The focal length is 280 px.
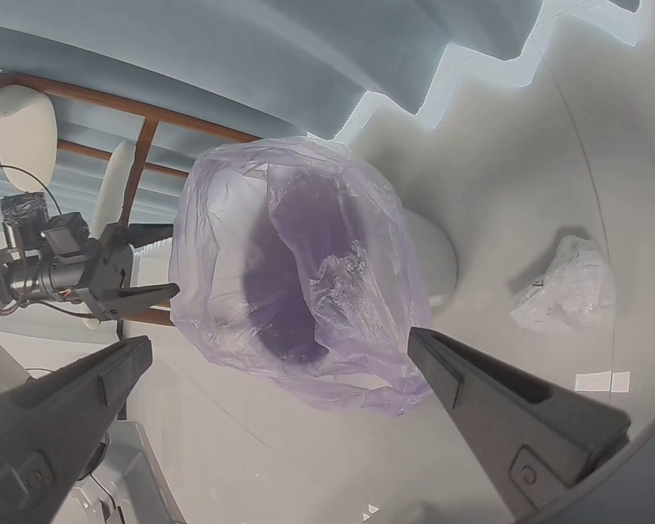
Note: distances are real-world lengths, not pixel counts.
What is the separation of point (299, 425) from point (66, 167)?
3.135 feet

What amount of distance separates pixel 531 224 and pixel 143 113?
0.673 m

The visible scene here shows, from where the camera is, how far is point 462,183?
0.404 metres

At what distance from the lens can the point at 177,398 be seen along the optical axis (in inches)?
50.66

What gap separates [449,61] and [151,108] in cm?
56.8

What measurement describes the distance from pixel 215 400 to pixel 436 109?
1.095 meters

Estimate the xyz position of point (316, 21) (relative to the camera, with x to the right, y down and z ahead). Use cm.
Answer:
(-0.3, -29.0, 26.6)

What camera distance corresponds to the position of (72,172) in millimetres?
614

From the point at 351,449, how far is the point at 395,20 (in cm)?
72.1

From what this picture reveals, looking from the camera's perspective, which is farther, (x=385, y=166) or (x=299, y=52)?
(x=385, y=166)

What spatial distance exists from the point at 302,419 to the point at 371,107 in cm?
69.3

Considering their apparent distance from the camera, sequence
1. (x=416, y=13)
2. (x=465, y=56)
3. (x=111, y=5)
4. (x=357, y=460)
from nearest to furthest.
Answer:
(x=111, y=5) < (x=416, y=13) < (x=465, y=56) < (x=357, y=460)

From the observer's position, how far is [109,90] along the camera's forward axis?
0.352 metres

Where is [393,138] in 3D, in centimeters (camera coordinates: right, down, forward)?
(13.1, -22.6, 49.4)

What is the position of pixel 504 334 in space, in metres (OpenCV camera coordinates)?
(0.238, 0.104, 0.355)

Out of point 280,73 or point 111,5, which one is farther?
point 280,73

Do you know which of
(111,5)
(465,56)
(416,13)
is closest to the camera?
(111,5)

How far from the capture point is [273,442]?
2.190 feet

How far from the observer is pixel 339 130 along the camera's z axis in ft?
1.930

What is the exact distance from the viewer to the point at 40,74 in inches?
10.16

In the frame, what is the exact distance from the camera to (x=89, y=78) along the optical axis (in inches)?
12.32

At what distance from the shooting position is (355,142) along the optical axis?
22.31 inches

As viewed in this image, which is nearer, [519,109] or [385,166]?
[519,109]
